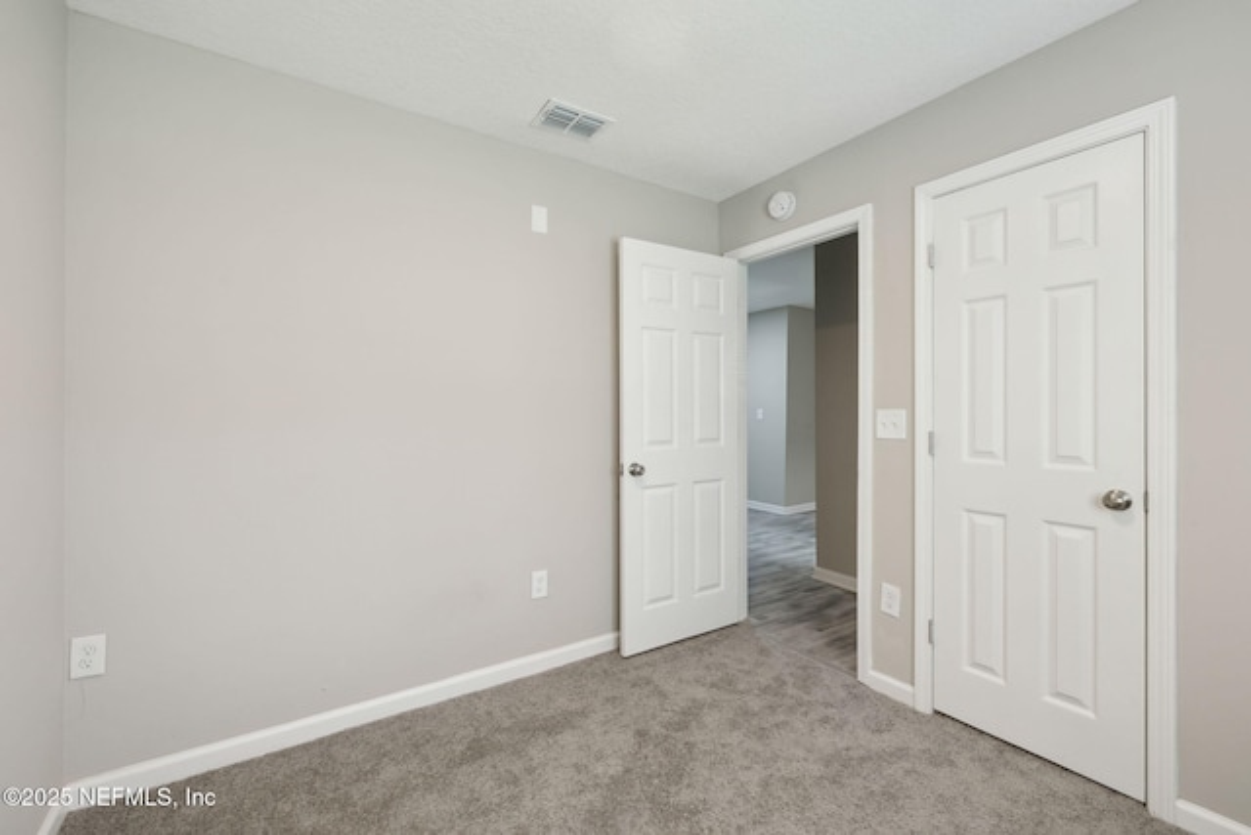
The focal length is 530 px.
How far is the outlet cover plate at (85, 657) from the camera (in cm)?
164.1
